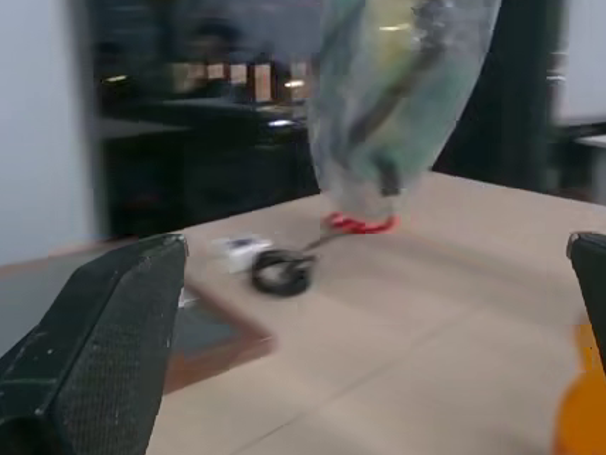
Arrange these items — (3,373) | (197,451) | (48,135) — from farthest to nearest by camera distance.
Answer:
1. (48,135)
2. (197,451)
3. (3,373)

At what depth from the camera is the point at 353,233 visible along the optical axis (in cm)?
67.4

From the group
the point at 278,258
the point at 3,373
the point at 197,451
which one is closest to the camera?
the point at 3,373

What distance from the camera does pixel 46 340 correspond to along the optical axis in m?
0.066

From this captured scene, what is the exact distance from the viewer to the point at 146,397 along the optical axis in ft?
0.272

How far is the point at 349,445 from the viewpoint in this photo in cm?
32.0

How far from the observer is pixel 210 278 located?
54.0 cm

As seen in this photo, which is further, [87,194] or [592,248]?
[87,194]

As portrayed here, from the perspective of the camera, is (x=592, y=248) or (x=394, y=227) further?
(x=394, y=227)

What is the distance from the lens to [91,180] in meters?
0.824

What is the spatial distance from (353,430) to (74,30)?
71.4cm

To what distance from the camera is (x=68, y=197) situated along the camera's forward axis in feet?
2.629

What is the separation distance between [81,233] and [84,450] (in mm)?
806

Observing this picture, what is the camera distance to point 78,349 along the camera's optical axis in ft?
0.211

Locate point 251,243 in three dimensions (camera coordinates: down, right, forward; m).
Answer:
(0.017, -0.056, 0.618)

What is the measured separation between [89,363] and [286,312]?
1.362 ft

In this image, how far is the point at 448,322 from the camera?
17.95 inches

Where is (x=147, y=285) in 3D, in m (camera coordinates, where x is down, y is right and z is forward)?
(0.009, -0.023, 0.084)

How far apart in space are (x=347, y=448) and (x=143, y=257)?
26.8 centimetres

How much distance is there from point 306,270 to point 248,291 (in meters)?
0.060

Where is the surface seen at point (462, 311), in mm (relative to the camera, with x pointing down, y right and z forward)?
(71, 136, 474)
